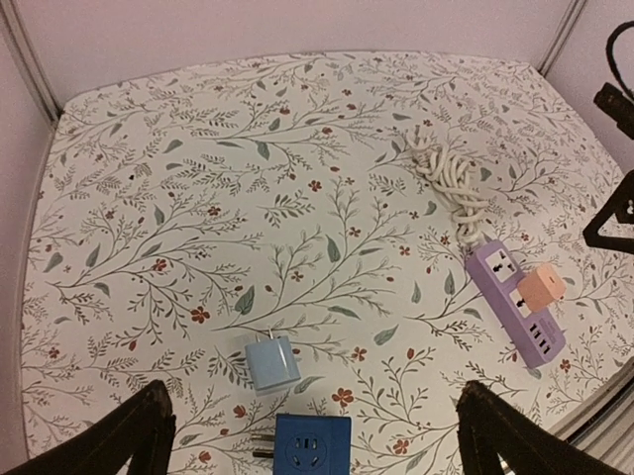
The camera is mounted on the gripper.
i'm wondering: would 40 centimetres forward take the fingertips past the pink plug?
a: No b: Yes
b
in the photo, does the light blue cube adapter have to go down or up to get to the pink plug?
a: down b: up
b
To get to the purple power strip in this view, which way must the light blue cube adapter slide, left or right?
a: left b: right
b
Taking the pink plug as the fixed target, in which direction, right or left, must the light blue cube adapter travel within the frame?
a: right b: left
a
